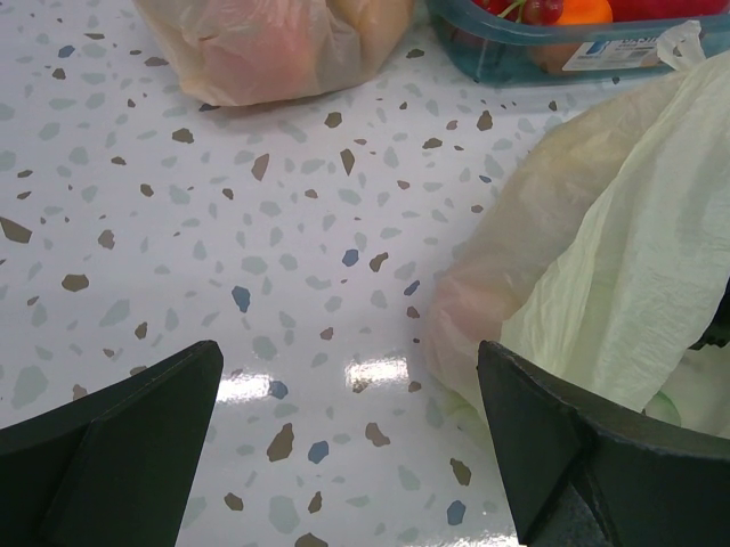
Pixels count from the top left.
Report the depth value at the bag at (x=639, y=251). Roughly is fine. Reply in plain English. The camera is 19 centimeters from the bag at (x=639, y=251).
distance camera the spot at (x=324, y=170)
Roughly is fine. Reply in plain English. Estimated at 38 centimeters.
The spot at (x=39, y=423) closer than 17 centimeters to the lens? Yes
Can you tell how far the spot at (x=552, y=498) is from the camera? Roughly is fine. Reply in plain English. Roughly 9 centimeters.
